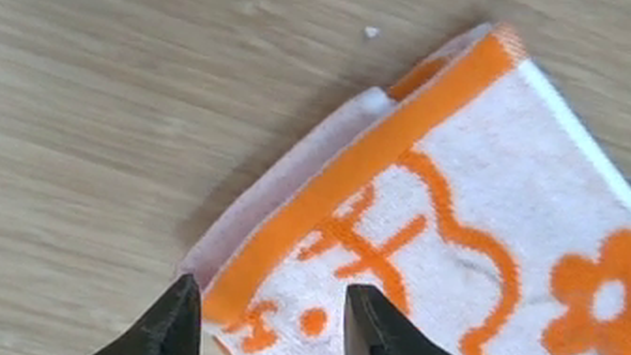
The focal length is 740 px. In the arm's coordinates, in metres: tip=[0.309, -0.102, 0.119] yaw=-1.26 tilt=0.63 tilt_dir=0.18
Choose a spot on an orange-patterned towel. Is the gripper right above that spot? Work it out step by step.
Orange-patterned towel: at (457, 188)
Where the gripper would land: (253, 192)
Gap right in the image ≈ 0.066 m
Gap up in the image ≈ 0.002 m
Image right, in the arm's axes = (cos(yaw), sin(yaw)) = (cos(-1.26), sin(-1.26)) = (0.306, -0.952)
Image up, in the arm's axes = (-sin(yaw), cos(yaw)) = (0.952, 0.306)
Move = gap right × image right + gap up × image up = 0.066 × (0.306, -0.952) + 0.002 × (0.952, 0.306) = (0.022, -0.062) m
New position = tip + move = (0.309, -0.102) + (0.022, -0.062) = (0.331, -0.164) m
Distance to move = √(0.022² + (-0.062)²) = 0.066 m
Lined up (within 0.02 m)? 0.066 ≥ 0.02, so no
